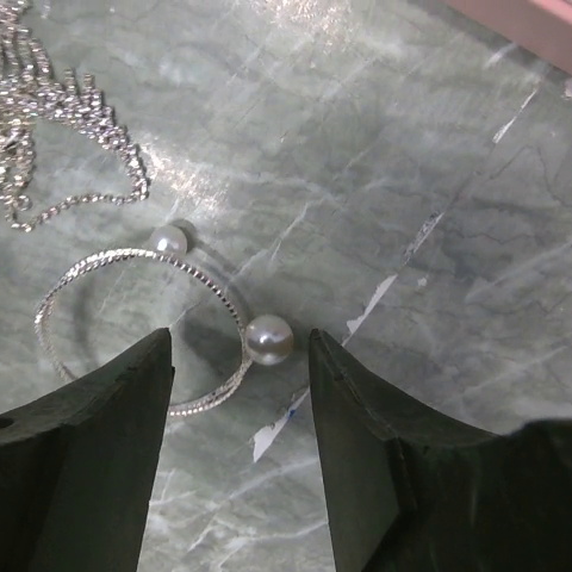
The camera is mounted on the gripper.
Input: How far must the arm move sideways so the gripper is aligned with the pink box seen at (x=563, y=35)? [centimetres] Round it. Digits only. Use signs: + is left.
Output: -7
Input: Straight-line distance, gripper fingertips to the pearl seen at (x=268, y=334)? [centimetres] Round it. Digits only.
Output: 1
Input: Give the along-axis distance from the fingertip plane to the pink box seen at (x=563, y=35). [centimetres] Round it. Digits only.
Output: 2
